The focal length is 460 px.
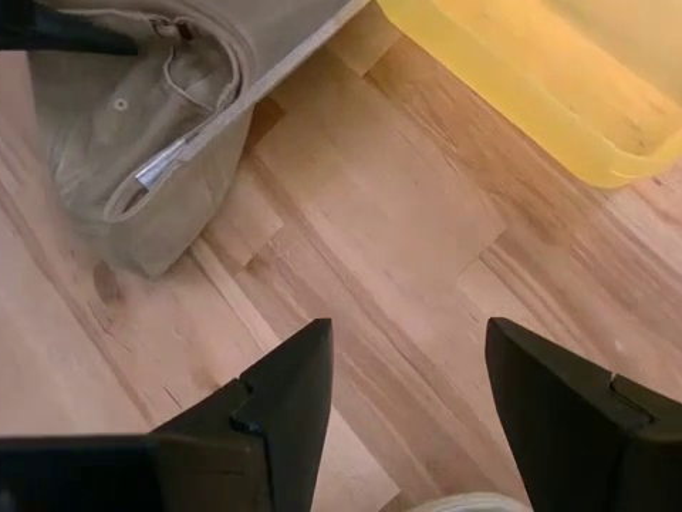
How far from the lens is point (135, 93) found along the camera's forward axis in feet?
0.974

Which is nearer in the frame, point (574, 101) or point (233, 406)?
point (233, 406)

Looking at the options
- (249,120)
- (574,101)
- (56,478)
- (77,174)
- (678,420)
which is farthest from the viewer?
(77,174)

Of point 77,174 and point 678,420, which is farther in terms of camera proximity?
point 77,174

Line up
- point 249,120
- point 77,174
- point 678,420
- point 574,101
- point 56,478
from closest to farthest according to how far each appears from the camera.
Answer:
point 56,478 < point 678,420 < point 574,101 < point 249,120 < point 77,174

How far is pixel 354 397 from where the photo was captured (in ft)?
0.768

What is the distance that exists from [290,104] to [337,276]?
107 mm

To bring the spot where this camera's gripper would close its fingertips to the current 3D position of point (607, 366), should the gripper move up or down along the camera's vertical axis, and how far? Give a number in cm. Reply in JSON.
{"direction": "down", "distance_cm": 3.1}

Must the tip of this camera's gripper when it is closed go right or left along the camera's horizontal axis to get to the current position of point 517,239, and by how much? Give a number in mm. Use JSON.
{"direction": "right", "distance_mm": 69}

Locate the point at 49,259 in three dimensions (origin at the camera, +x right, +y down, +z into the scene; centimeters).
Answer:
(-19.1, 0.2, 31.3)

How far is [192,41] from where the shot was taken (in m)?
0.287

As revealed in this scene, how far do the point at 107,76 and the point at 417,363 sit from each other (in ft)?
0.863

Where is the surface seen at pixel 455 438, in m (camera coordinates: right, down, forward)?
(0.055, 0.087, 0.215)

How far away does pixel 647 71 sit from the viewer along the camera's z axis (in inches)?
8.32

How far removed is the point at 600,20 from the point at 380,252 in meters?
0.162

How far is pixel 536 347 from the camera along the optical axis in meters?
0.084

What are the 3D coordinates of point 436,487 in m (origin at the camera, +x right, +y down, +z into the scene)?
(0.046, 0.110, 0.215)

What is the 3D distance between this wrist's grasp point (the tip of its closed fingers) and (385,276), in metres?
0.131

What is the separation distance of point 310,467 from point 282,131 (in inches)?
8.72

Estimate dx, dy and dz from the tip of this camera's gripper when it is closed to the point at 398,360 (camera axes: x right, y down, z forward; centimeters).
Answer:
(1.1, 3.3, 12.2)

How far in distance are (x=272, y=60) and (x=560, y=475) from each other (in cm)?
25.9

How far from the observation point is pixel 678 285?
19.5 centimetres

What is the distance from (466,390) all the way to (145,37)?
0.919 feet

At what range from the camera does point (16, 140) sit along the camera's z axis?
13.42 inches

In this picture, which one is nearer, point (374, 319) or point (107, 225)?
point (374, 319)

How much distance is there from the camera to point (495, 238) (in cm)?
22.4

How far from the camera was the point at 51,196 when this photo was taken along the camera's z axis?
0.321m
